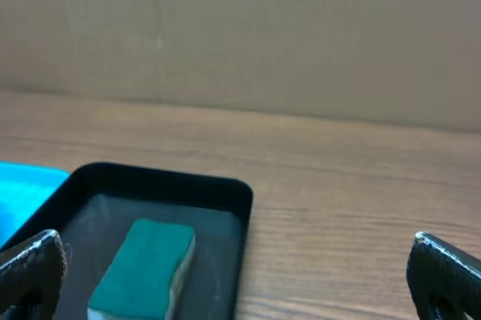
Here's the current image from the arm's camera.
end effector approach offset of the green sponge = 11.0 cm
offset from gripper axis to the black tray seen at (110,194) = 13.8 cm to the left, 16.8 cm down
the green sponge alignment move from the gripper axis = 7.0 cm to the left, 14.9 cm down
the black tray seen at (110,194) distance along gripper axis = 25.3 cm
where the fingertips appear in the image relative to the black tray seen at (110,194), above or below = Below
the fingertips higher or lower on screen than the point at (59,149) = Lower
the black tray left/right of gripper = Left
